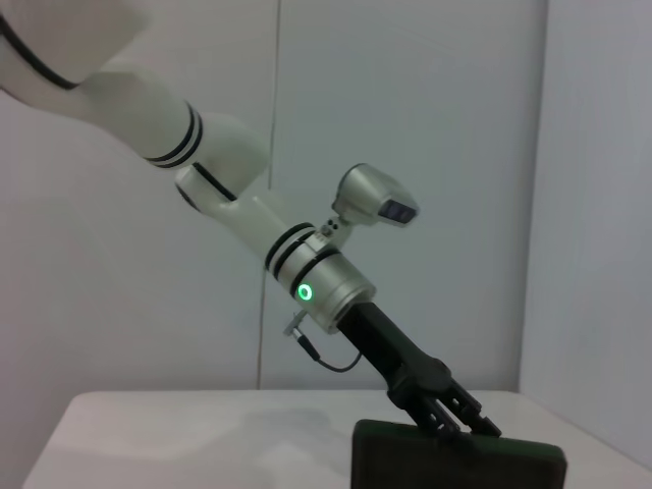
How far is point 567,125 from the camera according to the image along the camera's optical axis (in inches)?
28.22

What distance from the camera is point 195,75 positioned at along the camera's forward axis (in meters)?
0.67

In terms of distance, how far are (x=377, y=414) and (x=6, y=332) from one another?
0.39m

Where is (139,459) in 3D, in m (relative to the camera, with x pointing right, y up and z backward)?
(-0.155, -0.171, -0.498)

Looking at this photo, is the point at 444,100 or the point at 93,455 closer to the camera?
the point at 93,455

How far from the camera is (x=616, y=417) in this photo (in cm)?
60.4

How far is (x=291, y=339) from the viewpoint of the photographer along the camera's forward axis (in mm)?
715

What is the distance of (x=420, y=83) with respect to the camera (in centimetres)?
73.8

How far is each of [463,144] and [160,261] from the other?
38.5 cm

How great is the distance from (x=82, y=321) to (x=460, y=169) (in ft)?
1.53

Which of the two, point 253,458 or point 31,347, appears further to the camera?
point 31,347

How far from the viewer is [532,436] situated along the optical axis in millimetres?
627

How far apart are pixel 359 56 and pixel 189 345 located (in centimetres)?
38.1

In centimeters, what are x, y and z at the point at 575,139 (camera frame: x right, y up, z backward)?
(27.3, 12.1, -70.2)

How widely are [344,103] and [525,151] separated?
0.791 ft

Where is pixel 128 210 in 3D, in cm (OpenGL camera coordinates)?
(-21.5, 3.8, -65.3)

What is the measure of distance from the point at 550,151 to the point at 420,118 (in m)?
0.16

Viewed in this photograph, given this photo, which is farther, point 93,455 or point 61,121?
point 61,121

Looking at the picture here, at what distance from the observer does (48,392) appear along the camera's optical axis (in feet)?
2.13

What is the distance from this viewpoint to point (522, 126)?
777 millimetres

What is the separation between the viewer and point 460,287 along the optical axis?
0.77 meters
